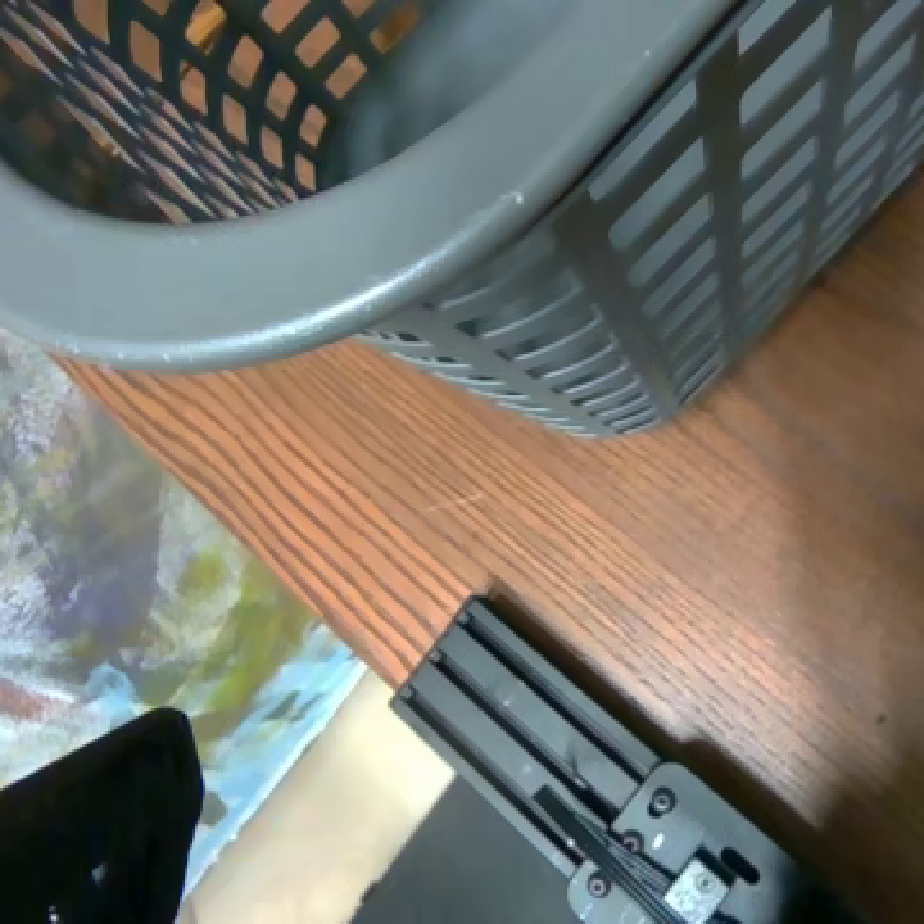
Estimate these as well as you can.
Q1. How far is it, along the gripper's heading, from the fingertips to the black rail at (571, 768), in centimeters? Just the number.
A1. 17

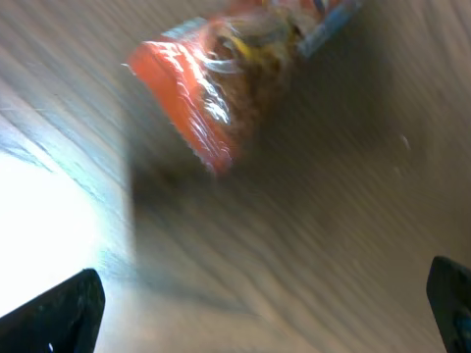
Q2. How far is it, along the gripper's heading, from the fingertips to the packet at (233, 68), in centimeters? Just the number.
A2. 5

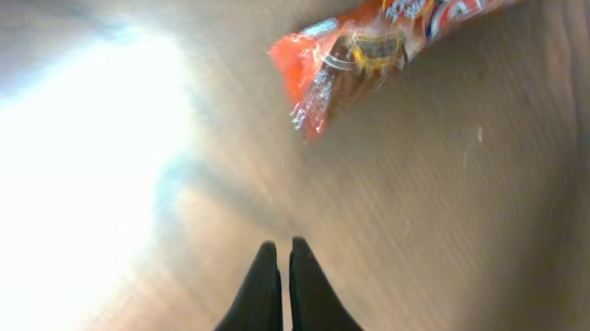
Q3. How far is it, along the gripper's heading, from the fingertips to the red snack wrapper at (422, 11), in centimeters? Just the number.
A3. 11

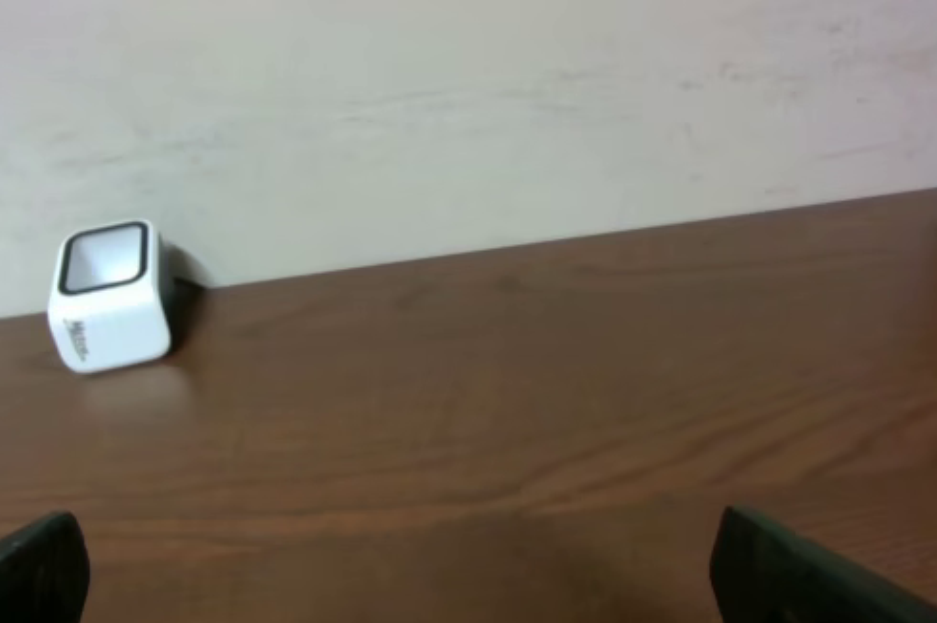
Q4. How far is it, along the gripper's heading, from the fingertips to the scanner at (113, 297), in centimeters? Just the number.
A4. 37

